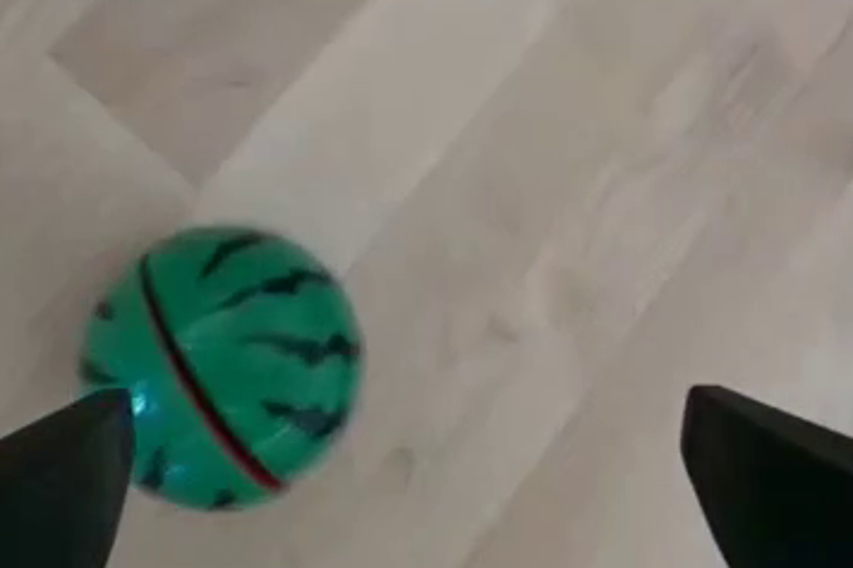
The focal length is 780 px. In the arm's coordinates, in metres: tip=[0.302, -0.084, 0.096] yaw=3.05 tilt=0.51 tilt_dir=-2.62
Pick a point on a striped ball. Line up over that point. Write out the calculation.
Striped ball: pixel (224, 334)
Going straight down, the gripper lands at: (281, 364)
Offset right in the picture ≈ -0.011 m
Offset up in the picture ≈ 0.006 m
Picture right, in the arm's axes = (cos(yaw), sin(yaw)) = (cos(3.05), sin(3.05)) = (-0.996, 0.091)
Picture up, in the arm's axes = (-sin(yaw), cos(yaw)) = (-0.091, -0.996)
Move = offset right × picture right + offset up × picture up = -0.011 × (-0.996, 0.091) + 0.006 × (-0.091, -0.996) = (0.010, -0.007) m
Goal = tip + move = (0.302, -0.084) + (0.010, -0.007) = (0.312, -0.091) m
Length of the move = √(0.010² + (-0.007)²) = 0.012 m
Lined up before moving (within 0.02 m)? 0.012 < 0.02, so yes
